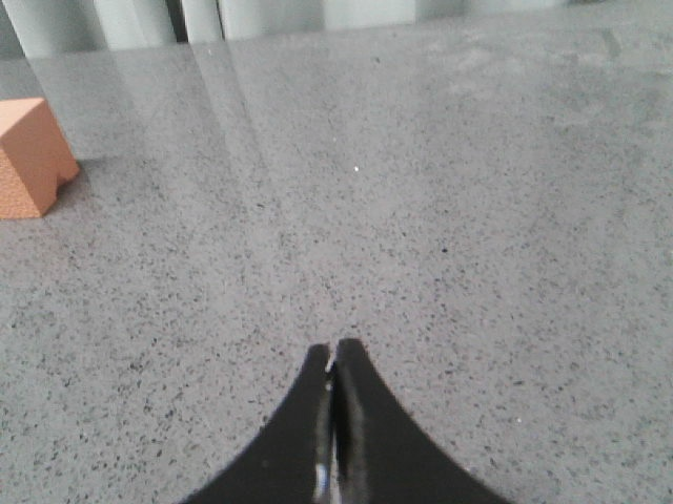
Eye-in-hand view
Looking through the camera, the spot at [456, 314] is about 24.9 centimetres away.
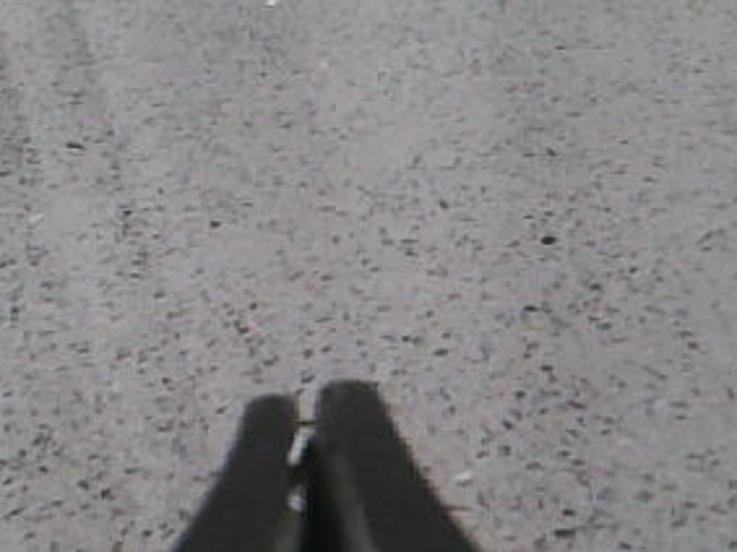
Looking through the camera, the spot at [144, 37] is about 38.1 centimetres away.
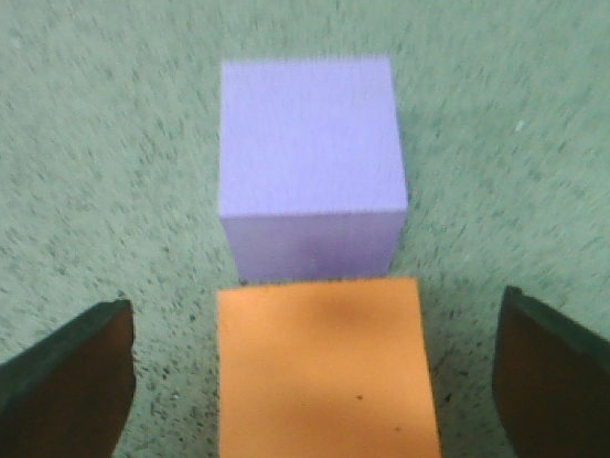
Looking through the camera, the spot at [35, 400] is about 7.5 centimetres away.
